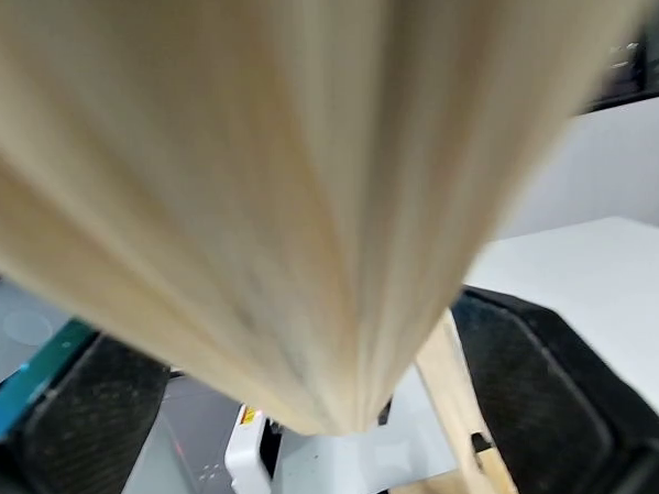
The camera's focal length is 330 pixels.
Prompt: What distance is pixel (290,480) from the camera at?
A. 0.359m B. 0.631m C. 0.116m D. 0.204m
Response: A

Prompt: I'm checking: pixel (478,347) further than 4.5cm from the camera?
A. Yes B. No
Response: A

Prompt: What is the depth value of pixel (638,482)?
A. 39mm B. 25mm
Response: A

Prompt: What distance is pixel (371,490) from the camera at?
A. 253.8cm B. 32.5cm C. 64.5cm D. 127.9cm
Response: B

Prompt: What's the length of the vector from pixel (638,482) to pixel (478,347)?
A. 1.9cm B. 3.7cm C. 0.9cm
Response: B

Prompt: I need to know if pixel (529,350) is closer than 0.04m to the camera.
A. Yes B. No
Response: B

